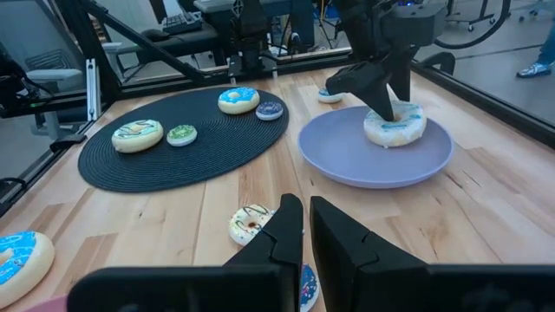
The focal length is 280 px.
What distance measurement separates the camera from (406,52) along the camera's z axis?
371 millimetres

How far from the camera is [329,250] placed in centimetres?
7.9

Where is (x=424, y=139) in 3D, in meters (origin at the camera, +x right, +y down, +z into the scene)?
(0.200, -0.028, 0.385)

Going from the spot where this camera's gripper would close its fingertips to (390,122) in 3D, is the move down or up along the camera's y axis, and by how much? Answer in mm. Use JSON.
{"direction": "up", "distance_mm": 68}

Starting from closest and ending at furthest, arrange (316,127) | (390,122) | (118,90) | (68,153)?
1. (390,122)
2. (316,127)
3. (68,153)
4. (118,90)

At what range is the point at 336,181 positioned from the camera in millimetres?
348

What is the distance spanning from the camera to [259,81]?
702 mm

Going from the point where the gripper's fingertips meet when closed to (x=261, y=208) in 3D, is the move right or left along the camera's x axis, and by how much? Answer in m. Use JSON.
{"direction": "left", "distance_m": 0.028}

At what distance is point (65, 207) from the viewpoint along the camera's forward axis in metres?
0.367

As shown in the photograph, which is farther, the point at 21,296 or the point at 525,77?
the point at 525,77

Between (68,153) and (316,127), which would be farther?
(68,153)

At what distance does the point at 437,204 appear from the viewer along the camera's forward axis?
299 millimetres

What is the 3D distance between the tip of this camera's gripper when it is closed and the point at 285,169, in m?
0.272

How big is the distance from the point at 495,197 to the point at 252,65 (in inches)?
22.56

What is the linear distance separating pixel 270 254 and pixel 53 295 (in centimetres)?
30.1

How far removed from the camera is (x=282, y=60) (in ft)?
2.488

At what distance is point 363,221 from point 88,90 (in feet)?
2.171

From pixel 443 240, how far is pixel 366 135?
0.197m

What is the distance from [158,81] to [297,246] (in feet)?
2.584

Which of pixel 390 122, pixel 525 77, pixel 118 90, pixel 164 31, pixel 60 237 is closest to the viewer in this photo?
pixel 60 237

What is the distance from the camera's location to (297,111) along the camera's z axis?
0.531 metres

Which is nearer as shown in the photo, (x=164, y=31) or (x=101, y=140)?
(x=101, y=140)

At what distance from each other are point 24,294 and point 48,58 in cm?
119.2

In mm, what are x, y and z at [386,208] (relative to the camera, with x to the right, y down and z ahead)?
(116, 53, 302)

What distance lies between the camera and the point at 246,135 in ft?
1.537

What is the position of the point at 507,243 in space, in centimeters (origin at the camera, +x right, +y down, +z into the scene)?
(20.5, 7.6, 25.0)

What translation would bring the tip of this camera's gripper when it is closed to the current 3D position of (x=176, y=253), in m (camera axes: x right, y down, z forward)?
(-0.113, 0.076, 0.174)
